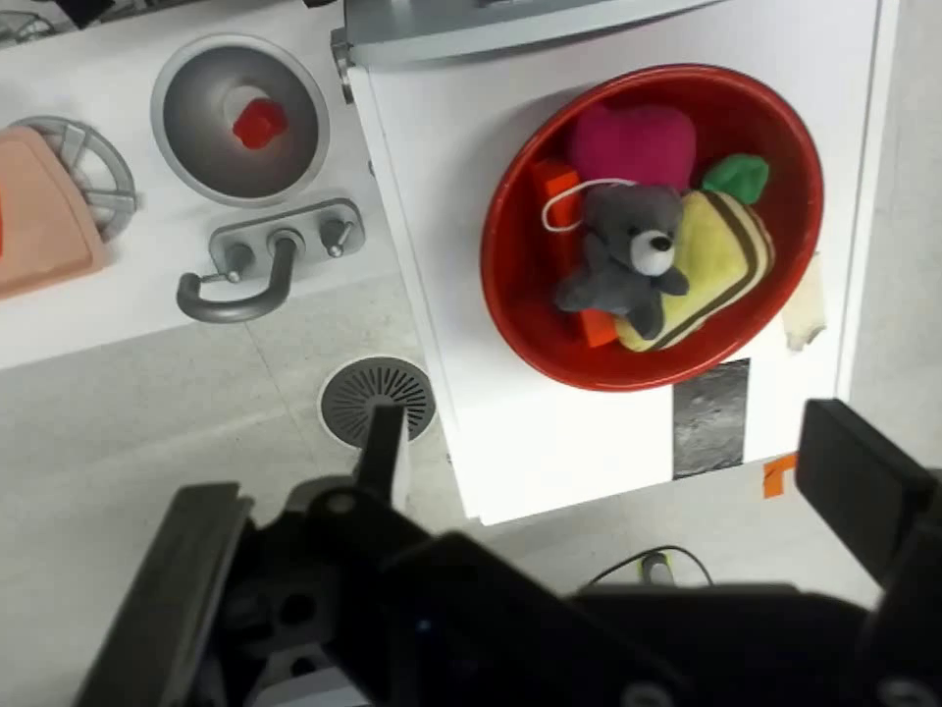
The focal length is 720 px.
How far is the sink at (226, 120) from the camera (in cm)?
65.9
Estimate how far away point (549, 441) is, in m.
0.444
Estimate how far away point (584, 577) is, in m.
1.718
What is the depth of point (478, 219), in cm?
36.4
